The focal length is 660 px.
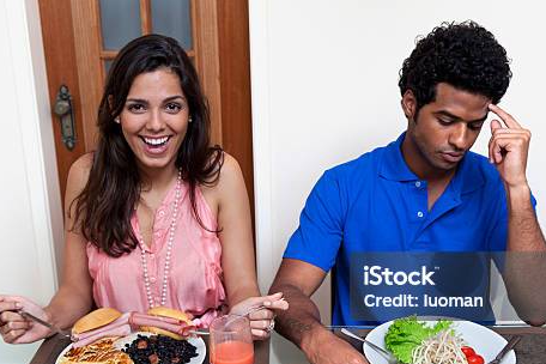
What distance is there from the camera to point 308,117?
2155mm

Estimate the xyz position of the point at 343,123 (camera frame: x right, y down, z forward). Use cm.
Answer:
(23, -19, 215)

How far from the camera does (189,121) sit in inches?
65.2

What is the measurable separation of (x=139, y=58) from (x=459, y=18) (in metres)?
1.05

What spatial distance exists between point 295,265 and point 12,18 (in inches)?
49.8

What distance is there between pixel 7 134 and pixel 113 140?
77cm

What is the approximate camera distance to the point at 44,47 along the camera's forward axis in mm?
2286

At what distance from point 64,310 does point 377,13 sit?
127 cm

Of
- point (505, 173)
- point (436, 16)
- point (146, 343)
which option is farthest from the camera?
point (436, 16)

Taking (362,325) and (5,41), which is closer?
(362,325)

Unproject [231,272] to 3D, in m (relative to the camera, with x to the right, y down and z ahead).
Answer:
(-0.10, 0.23, 1.66)

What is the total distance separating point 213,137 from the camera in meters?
2.36

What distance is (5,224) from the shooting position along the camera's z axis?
7.65ft

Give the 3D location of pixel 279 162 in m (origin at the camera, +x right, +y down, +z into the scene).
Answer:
(0.02, -0.07, 2.20)

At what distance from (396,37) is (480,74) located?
0.70 meters

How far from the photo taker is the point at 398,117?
2143mm

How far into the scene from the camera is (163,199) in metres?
1.69

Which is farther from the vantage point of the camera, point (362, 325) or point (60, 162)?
point (60, 162)

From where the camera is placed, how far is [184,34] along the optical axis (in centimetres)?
230

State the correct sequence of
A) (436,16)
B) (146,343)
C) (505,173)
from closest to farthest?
1. (146,343)
2. (505,173)
3. (436,16)

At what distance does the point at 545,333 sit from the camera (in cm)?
124

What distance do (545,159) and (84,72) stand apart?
1595mm

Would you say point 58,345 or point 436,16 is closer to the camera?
point 58,345
